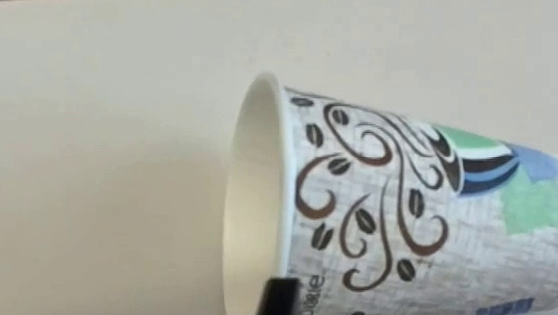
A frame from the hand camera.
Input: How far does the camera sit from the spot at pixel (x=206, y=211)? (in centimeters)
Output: 28.1 cm
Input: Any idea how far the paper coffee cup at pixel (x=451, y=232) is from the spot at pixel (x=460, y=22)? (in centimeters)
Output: 11.3 cm
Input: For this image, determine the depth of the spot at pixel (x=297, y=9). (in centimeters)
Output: 28.1 cm
